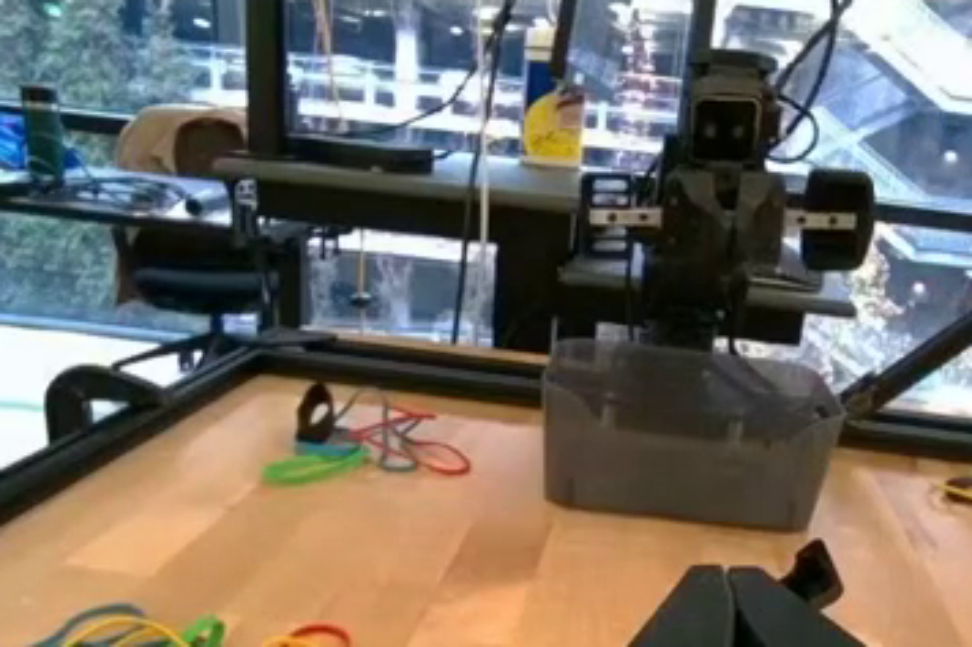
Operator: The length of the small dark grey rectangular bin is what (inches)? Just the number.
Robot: 7.1
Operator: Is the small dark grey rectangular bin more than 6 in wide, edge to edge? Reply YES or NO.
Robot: NO.
